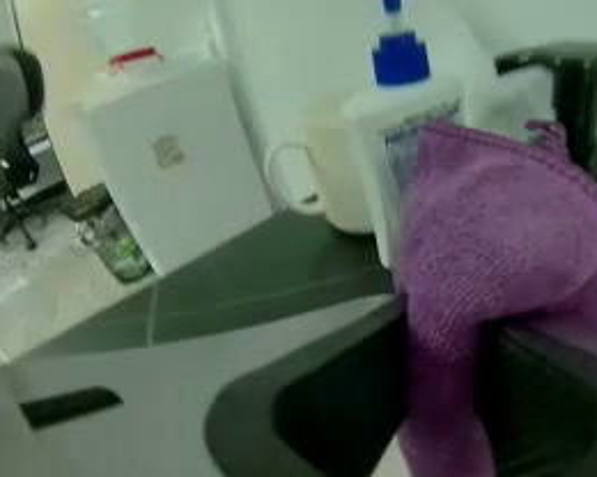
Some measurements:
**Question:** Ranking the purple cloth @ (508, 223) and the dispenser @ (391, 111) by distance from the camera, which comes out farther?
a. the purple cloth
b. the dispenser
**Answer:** b

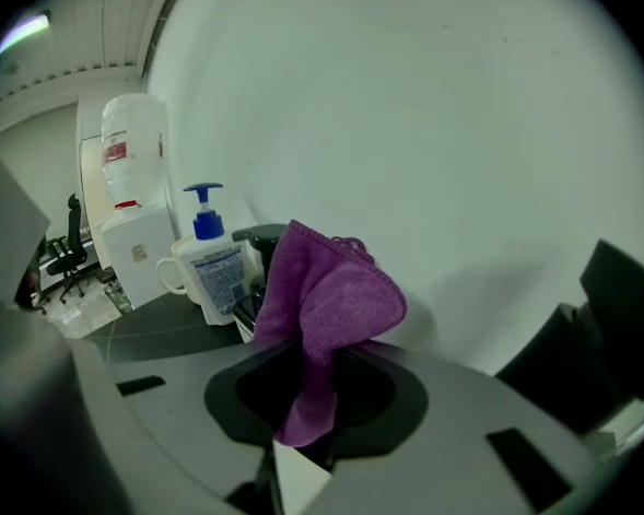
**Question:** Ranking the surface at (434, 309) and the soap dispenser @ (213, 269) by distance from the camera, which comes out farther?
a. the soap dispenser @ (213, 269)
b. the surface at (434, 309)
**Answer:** a

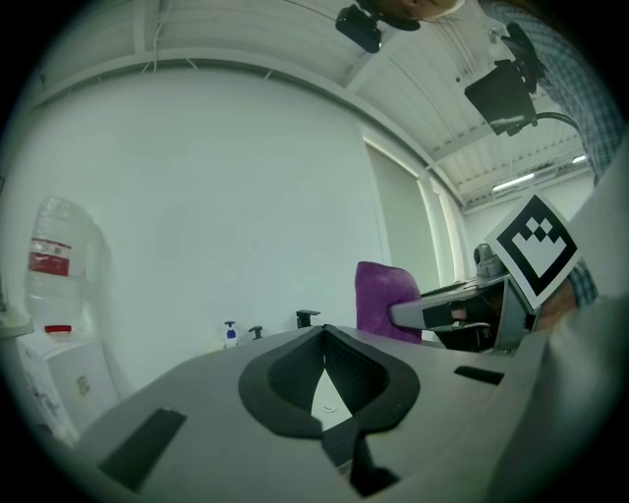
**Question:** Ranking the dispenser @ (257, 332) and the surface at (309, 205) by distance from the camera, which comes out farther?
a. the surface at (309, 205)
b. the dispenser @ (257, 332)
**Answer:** a

